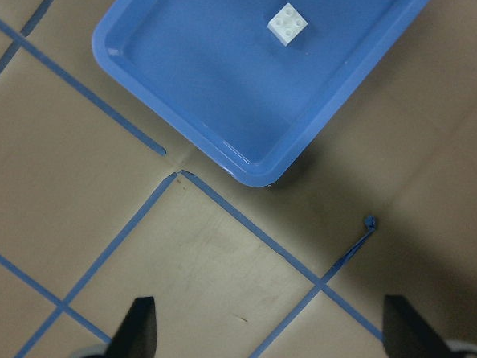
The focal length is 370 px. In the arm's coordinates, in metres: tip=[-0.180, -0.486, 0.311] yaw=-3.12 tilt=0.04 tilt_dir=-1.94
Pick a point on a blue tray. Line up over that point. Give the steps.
Blue tray: at (184, 38)
Where the gripper would land: (249, 193)
Error right in the picture ≈ -0.076 m
Error up in the picture ≈ 0.194 m
Picture right, in the arm's axes = (cos(yaw), sin(yaw)) = (cos(-3.12), sin(-3.12)) = (-1.000, -0.022)
Picture up, in the arm's axes = (-sin(yaw), cos(yaw)) = (0.022, -1.000)
Move = error right × picture right + error up × picture up = -0.076 × (-1.000, -0.022) + 0.194 × (0.022, -1.000) = (0.080, -0.192) m
Goal = tip + move = (-0.180, -0.486) + (0.080, -0.192) = (-0.100, -0.678) m
Distance to move = √(0.080² + (-0.192)²) = 0.208 m
Lined up to begin with (within 0.02 m)? 0.208 ≥ 0.02, so no
